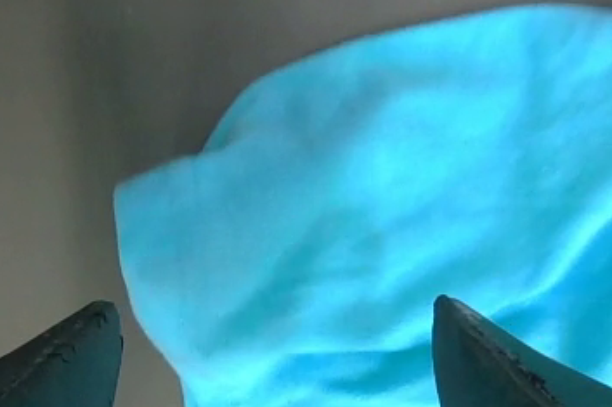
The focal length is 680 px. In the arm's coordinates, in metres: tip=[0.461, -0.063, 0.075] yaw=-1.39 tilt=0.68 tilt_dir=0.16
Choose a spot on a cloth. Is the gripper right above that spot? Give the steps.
Cloth: pixel (593, 175)
Going straight down, the gripper lands at: (273, 274)
Error right in the picture ≈ 0.083 m
Error up in the picture ≈ 0.026 m
Picture right, in the arm's axes = (cos(yaw), sin(yaw)) = (cos(-1.39), sin(-1.39)) = (0.180, -0.984)
Picture up, in the arm's axes = (-sin(yaw), cos(yaw)) = (0.984, 0.180)
Move = error right * picture right + error up * picture up = 0.083 * (0.180, -0.984) + 0.026 * (0.984, 0.180) = (0.041, -0.077) m
Target = tip + move = (0.461, -0.063) + (0.041, -0.077) = (0.502, -0.140) m
Length of the move = sqrt(0.041^2 + (-0.077)^2) = 0.087 m
Lined up (within 0.02 m)? 0.087 >= 0.02, so no
